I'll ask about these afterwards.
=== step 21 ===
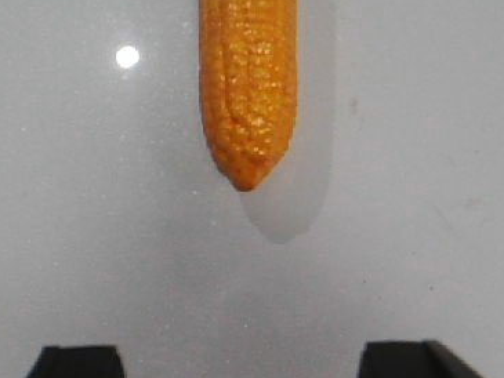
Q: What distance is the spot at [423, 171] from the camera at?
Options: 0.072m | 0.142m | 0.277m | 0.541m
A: 0.277m
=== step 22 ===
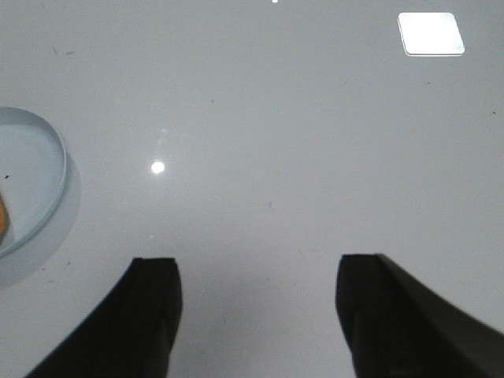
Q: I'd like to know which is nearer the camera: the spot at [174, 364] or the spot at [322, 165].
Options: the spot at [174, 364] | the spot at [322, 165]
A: the spot at [174, 364]
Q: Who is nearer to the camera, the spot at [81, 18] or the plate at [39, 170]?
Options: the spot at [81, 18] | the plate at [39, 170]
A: the plate at [39, 170]
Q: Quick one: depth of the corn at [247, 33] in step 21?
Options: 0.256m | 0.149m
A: 0.256m
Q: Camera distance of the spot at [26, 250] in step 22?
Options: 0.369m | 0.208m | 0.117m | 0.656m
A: 0.369m
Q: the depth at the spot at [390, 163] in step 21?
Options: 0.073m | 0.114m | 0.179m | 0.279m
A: 0.279m
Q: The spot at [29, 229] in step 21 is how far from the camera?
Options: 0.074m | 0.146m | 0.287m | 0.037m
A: 0.287m
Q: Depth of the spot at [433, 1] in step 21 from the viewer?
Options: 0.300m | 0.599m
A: 0.300m
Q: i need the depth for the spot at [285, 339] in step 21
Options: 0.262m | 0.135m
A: 0.262m
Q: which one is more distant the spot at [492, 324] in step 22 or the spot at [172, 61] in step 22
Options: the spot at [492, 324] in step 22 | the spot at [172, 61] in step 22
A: the spot at [172, 61] in step 22
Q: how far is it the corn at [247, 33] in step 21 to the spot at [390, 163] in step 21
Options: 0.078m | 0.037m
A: 0.078m
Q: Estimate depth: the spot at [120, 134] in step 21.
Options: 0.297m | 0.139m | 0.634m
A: 0.297m
